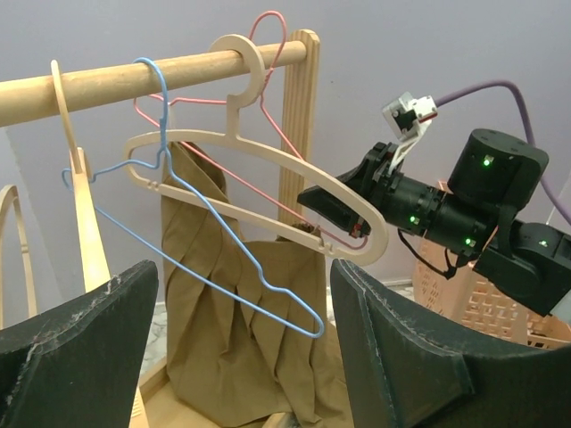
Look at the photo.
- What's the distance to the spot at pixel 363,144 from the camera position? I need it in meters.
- 0.791 meters
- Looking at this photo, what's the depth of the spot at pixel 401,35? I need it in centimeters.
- 69.8 centimeters
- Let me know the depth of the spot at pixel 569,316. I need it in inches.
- 14.0 inches
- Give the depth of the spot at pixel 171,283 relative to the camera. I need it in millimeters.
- 622 millimeters
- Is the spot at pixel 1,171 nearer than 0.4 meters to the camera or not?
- nope
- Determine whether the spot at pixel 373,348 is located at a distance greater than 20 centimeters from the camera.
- nope
